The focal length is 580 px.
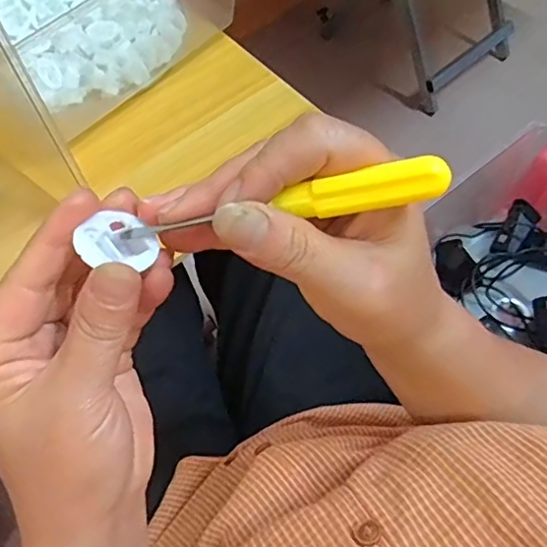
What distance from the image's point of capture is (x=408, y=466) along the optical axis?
30.5cm

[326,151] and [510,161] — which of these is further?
[510,161]

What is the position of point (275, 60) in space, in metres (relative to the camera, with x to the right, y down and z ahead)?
(0.007, -0.633, 1.694)

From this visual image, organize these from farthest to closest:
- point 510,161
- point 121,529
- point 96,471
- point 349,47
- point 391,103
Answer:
point 349,47 → point 391,103 → point 510,161 → point 121,529 → point 96,471

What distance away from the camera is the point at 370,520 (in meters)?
0.28

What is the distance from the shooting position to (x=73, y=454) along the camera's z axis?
0.716 feet

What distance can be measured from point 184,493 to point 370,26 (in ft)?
4.79

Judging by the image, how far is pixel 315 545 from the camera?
0.28 meters

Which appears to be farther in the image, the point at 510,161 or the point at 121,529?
the point at 510,161

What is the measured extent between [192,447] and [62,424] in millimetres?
324

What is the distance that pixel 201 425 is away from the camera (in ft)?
1.75

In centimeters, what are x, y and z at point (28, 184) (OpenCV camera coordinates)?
(-23.5, -8.6, 55.0)

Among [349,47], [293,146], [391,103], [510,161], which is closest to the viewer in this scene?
[293,146]

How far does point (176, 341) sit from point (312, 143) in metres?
0.36

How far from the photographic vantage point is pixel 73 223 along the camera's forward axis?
22.7 cm

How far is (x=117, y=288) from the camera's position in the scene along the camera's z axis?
216 mm

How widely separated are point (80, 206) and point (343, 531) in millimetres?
191

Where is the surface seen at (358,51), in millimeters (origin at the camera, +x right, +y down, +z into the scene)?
(234, -612, 1573)

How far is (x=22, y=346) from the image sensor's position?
23.1cm

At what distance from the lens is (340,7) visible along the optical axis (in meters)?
1.60

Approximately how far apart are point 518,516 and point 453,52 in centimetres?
154.2

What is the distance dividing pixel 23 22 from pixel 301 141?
547 mm
